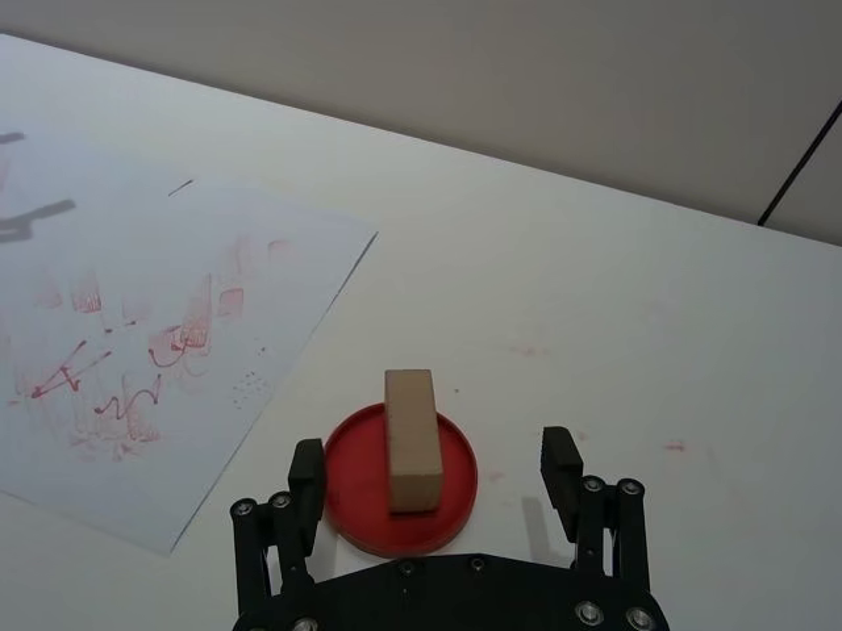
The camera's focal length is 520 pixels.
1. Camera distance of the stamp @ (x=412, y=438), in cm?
Roughly 20.0 centimeters.
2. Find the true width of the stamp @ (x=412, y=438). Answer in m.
Maybe 0.020 meters.
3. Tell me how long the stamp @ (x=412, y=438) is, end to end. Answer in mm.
Maybe 58 millimeters.
